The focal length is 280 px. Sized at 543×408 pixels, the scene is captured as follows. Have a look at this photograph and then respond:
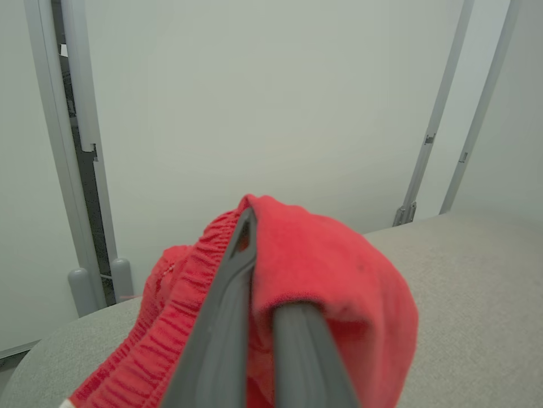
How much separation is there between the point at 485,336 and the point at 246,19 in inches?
24.31

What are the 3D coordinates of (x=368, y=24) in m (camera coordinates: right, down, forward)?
(0.226, -0.418, 0.637)

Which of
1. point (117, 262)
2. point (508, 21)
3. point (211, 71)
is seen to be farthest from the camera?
point (508, 21)

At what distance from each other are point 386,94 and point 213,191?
541 mm

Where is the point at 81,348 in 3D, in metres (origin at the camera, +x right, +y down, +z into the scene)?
(-0.221, 0.168, 0.307)

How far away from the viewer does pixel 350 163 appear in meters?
0.82

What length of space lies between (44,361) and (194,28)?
1.747 ft

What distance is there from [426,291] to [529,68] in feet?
2.21

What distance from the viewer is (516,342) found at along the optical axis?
324 mm

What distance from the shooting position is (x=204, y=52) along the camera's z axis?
1.631 feet

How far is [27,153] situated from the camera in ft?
1.41

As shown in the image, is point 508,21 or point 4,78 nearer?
point 4,78

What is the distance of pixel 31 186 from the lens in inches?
17.67

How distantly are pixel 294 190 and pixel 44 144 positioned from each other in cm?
54.6

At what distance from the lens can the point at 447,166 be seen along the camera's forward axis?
0.89 meters

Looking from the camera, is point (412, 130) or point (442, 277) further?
point (412, 130)

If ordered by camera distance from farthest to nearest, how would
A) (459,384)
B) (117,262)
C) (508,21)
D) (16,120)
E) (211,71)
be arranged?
(508,21) → (117,262) → (211,71) → (16,120) → (459,384)

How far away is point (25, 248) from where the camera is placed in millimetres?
480

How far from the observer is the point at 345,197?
0.88m

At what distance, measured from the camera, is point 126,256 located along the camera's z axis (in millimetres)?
597

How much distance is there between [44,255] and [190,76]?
1.437 feet

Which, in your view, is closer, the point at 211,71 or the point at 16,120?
the point at 16,120

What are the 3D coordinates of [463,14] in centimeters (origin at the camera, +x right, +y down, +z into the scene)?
(53.0, -52.3, 74.2)
